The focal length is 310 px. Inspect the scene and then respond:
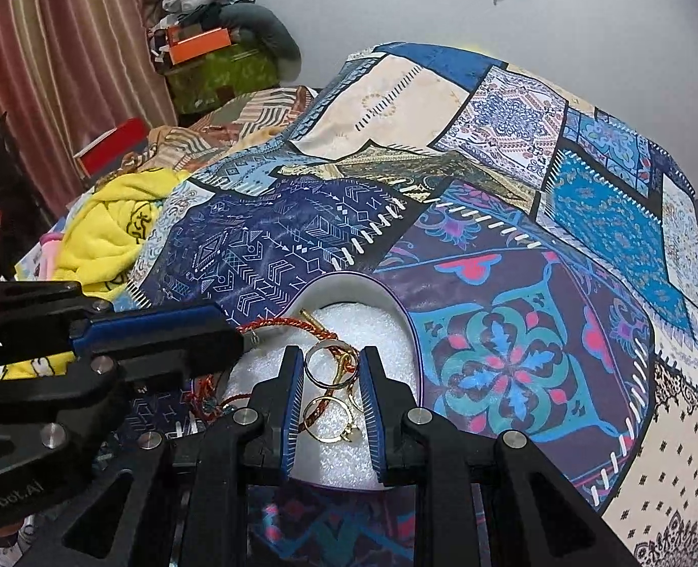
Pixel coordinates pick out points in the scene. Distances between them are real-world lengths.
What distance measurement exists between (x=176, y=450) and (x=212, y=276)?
0.14m

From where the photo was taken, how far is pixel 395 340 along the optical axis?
0.14 meters

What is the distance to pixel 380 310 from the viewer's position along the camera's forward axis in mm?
147

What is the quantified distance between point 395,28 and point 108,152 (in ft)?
4.07

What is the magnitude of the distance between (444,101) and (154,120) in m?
1.61

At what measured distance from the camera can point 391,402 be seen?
87 mm

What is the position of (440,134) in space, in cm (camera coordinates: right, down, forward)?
(14.0, -22.0, 41.6)

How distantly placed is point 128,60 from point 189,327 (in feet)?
6.12

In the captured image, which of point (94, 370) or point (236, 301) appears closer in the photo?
point (94, 370)

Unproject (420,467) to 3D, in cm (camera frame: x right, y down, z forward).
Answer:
(1.8, 4.5, 6.6)

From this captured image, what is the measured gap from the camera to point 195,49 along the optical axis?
976mm

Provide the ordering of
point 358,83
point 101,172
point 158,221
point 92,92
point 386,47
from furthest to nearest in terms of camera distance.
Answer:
point 92,92 → point 101,172 → point 386,47 → point 358,83 → point 158,221

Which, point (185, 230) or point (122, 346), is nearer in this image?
point (122, 346)

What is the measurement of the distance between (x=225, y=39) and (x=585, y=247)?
151.4cm

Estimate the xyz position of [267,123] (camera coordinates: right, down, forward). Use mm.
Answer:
(-231, -467, 810)

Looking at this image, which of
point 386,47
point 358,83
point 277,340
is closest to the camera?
point 277,340

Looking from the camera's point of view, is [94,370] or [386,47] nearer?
[94,370]

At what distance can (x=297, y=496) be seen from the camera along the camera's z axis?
4.54 inches

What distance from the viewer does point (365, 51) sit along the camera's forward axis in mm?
493

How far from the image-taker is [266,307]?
0.18 m

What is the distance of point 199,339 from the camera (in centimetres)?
8.9

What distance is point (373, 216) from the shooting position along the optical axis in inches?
8.35

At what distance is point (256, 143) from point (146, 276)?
0.32m
